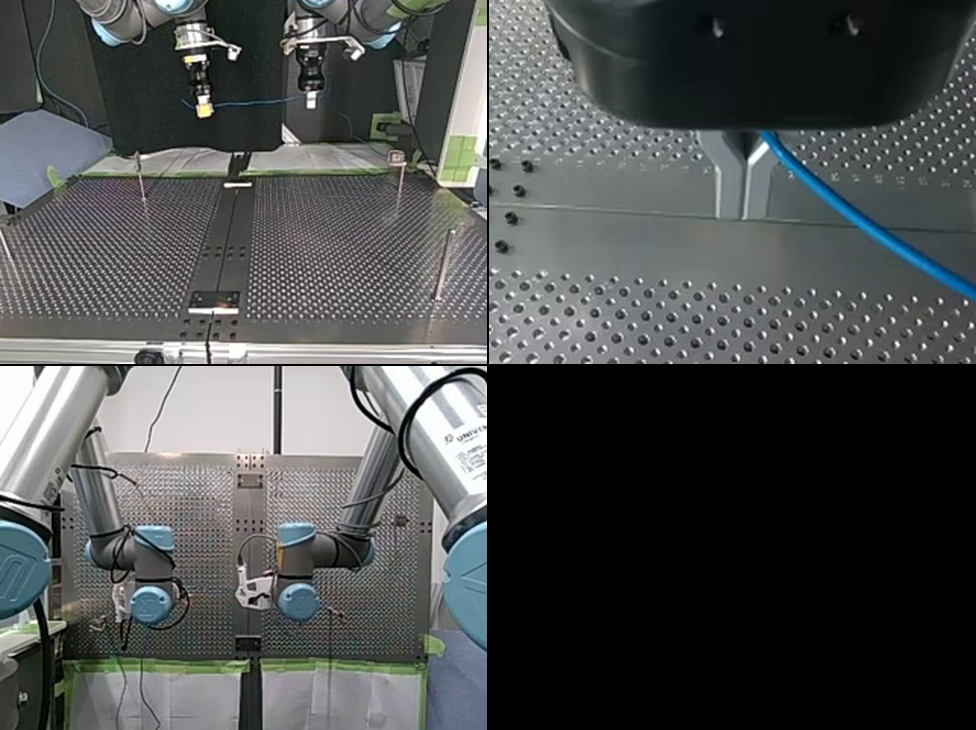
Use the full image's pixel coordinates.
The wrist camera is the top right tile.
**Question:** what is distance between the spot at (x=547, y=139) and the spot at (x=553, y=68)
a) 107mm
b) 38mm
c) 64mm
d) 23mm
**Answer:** a) 107mm

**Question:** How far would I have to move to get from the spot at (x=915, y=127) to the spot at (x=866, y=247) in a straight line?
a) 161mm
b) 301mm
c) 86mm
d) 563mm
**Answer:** a) 161mm

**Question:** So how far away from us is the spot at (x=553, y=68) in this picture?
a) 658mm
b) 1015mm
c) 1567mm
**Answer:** a) 658mm

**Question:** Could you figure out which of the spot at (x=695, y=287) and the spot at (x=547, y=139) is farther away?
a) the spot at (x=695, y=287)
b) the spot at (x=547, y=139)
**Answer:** b) the spot at (x=547, y=139)

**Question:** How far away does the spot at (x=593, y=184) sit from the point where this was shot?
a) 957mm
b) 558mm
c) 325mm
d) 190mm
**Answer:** b) 558mm

